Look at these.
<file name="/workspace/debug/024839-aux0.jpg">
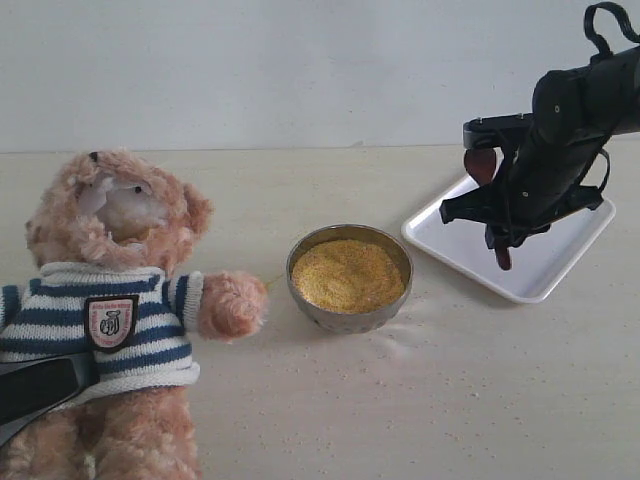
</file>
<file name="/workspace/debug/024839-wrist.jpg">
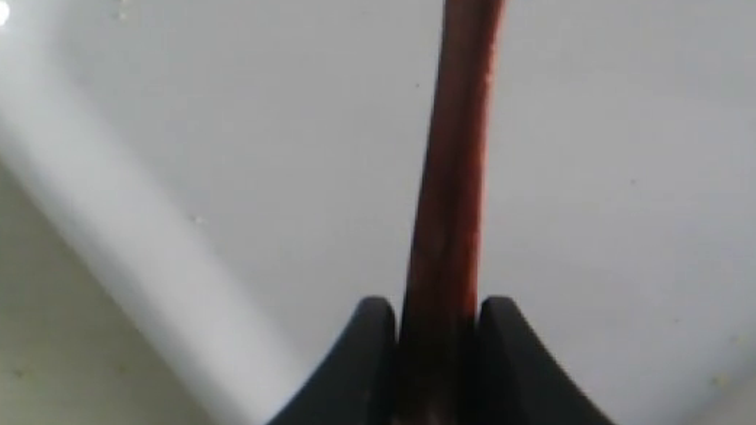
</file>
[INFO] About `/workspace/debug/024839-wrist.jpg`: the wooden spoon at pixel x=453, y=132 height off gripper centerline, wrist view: 3.8 centimetres up.
